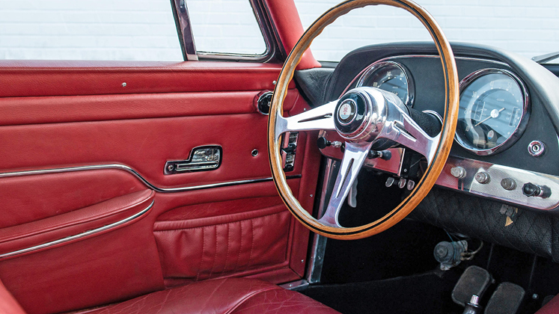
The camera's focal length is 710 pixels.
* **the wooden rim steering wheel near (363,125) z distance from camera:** 1.01 m
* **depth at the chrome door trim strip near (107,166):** 1.18 m
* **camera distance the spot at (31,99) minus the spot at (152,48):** -0.23 m
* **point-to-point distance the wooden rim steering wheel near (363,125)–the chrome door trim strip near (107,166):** 0.46 m
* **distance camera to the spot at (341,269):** 1.38 m
